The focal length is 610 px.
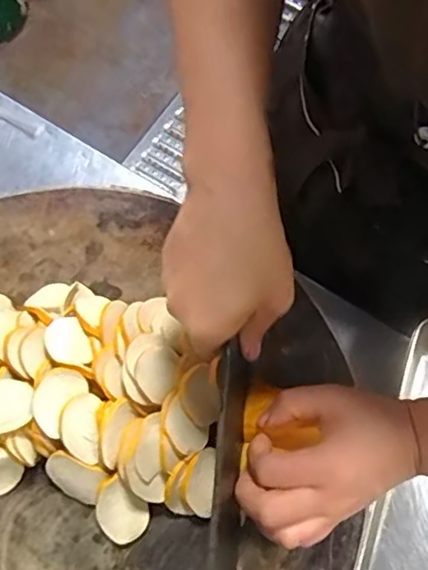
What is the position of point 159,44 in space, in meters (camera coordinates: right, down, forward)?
(-0.127, -0.584, 1.500)

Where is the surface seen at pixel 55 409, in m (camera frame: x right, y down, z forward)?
(-0.110, 0.088, 0.443)

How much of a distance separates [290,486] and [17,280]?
28.3 centimetres

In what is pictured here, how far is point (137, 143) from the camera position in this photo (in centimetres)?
144.3

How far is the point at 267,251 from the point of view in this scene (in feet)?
1.168

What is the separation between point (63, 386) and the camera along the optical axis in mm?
451

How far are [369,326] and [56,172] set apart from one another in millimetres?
348

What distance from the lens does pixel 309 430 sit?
430 mm

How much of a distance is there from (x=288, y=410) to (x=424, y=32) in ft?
0.858

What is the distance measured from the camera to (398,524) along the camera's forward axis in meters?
0.511

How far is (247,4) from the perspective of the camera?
33.1cm

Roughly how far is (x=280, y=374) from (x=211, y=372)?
0.066 m

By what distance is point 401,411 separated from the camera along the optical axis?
0.412 meters

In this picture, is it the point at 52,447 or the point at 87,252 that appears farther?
the point at 87,252

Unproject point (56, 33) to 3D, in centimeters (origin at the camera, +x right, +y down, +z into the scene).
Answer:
(-37.8, -61.5, 153.8)

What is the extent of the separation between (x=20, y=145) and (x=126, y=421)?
334mm

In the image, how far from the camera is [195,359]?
0.450 m

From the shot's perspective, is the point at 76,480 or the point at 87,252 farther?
the point at 87,252

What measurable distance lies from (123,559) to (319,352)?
0.212 m

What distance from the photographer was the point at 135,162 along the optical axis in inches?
56.55
